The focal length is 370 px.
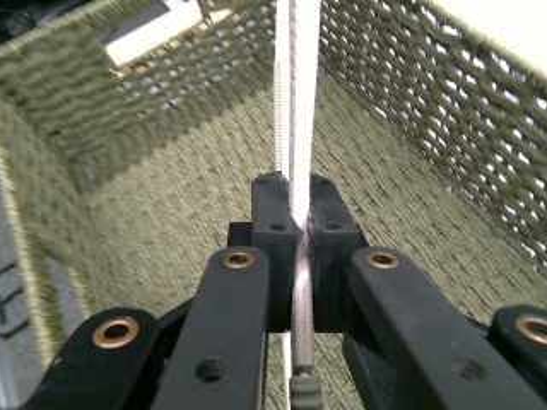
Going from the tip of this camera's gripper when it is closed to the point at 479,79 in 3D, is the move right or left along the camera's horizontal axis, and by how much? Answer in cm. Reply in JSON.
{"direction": "right", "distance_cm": 11.1}

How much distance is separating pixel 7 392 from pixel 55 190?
816 millimetres

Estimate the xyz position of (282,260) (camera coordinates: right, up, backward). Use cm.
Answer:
(0.2, -1.3, -8.5)

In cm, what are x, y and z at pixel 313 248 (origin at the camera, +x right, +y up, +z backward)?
(1.0, -1.0, -8.9)

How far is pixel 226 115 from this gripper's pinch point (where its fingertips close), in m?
0.250

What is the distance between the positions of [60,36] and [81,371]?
0.275 meters

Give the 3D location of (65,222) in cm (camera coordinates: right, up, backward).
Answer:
(-13.7, -1.2, -24.1)

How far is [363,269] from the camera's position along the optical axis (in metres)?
0.075

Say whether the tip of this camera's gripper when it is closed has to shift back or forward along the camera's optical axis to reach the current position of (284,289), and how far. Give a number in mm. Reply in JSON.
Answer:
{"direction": "back", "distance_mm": 22}

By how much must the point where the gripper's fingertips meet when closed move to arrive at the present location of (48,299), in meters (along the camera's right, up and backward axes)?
(-0.110, -0.050, -0.066)

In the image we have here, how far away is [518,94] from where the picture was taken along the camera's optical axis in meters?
0.191

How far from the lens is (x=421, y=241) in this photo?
265 mm

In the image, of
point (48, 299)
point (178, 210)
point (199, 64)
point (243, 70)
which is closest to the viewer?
point (48, 299)

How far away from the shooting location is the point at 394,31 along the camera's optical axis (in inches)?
9.65

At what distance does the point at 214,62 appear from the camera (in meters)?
0.342

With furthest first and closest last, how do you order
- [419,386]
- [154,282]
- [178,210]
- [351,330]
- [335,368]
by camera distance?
[178,210] → [154,282] → [335,368] → [351,330] → [419,386]

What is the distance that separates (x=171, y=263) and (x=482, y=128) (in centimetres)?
23.0

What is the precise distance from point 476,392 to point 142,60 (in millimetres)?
322

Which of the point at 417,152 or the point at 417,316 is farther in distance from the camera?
the point at 417,152

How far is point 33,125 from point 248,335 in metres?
0.300

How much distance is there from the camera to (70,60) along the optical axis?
27.0 centimetres

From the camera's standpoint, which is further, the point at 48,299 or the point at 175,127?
the point at 175,127

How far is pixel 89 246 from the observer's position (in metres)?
0.263

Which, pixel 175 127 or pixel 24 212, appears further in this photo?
pixel 175 127

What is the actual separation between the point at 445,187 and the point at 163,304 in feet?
0.745

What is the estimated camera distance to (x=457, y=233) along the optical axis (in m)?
0.264

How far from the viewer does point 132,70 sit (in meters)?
0.304
